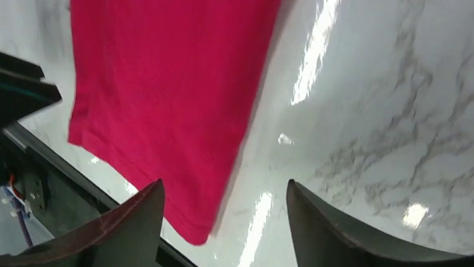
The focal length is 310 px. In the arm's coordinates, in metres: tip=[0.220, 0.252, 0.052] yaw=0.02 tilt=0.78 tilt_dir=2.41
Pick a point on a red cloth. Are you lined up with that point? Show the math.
Red cloth: pixel (172, 29)
Spot straight below the gripper: (267, 160)
Offset right in the picture ≈ -0.062 m
Offset up in the picture ≈ 0.071 m
Picture right, in the arm's axes = (cos(yaw), sin(yaw)) = (cos(0.02), sin(0.02)) = (1.000, 0.020)
Picture up, in the arm's axes = (-sin(yaw), cos(yaw)) = (-0.020, 1.000)
Move = offset right × picture right + offset up × picture up = -0.062 × (1.000, 0.020) + 0.071 × (-0.020, 1.000) = (-0.063, 0.070) m
Goal = tip + move = (0.220, 0.252) + (-0.063, 0.070) = (0.157, 0.322) m
Distance to move = √((-0.063)² + 0.070²) = 0.094 m
Lined up (within 0.02 m)? 0.094 ≥ 0.02, so no
